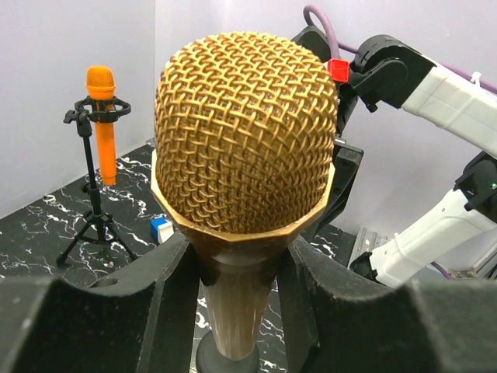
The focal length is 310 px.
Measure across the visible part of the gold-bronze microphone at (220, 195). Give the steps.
Physical size ~ 4.4 cm
Opposite edges: (153, 192), (327, 200)
Size in the image = sqrt((327 - 153)**2 + (200 - 192)**2) = 174 px
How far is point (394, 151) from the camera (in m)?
0.716
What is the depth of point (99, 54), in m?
0.754
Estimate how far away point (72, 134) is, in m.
0.780
